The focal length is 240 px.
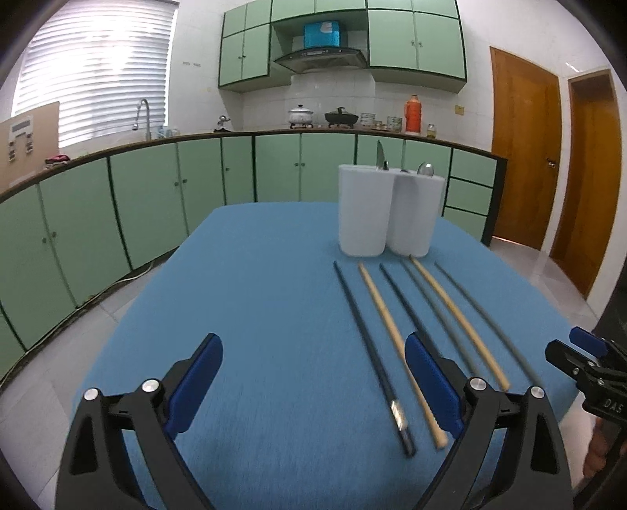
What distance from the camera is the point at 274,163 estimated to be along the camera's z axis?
194.2 centimetres

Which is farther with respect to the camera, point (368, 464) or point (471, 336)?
point (471, 336)

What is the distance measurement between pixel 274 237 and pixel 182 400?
0.34 metres

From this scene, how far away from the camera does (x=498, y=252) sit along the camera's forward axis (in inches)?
62.97

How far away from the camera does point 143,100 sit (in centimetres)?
103.2

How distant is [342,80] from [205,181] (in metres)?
1.62

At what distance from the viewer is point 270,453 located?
0.11 m

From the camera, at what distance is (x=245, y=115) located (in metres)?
2.31

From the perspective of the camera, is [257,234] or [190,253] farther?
[257,234]

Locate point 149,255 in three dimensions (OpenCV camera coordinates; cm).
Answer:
(-100.2, -7.4, 122.6)

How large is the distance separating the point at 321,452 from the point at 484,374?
14.9cm

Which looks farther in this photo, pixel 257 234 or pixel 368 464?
pixel 257 234

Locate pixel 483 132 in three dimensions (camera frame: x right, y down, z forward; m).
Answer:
(1.567, -1.247, 1.534)

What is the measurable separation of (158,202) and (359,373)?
1.49 metres

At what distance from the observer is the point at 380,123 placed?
1.64m

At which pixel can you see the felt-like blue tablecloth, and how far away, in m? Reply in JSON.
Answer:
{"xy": [255, 314], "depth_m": 0.226}

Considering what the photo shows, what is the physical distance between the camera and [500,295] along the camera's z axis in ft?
0.83

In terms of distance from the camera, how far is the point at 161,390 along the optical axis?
0.06 metres
